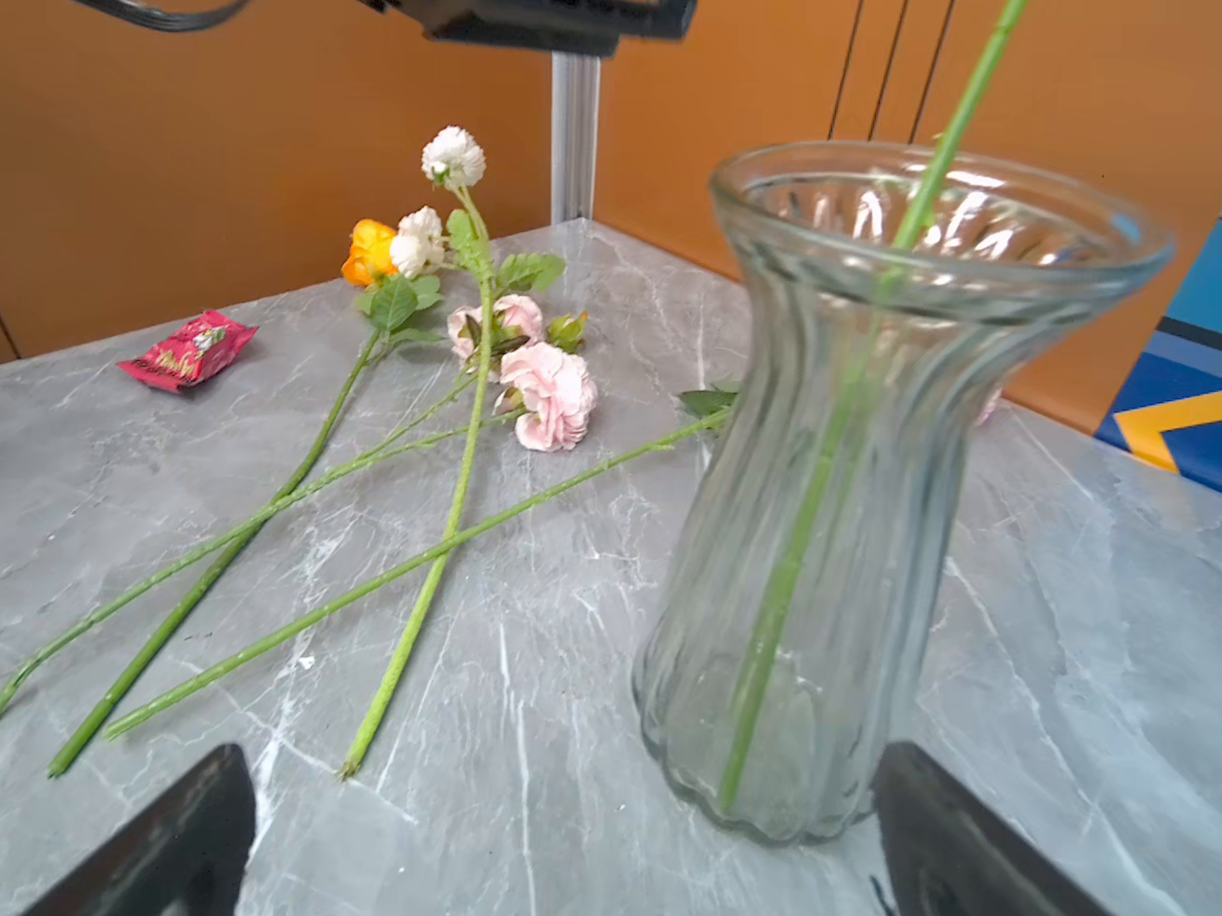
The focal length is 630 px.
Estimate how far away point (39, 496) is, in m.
0.378
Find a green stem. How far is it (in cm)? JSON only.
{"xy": [444, 548], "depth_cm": 33.2}
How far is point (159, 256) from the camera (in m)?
0.595
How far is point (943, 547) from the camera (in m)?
0.180
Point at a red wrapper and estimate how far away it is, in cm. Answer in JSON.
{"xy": [195, 353], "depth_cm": 47.7}
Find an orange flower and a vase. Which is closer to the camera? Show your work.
Orange flower: pixel (369, 256), depth: about 59.1 cm
Vase: pixel (785, 645), depth: about 19.2 cm
Compare the depths: 19.2 < 59.1
Closer to the camera: vase
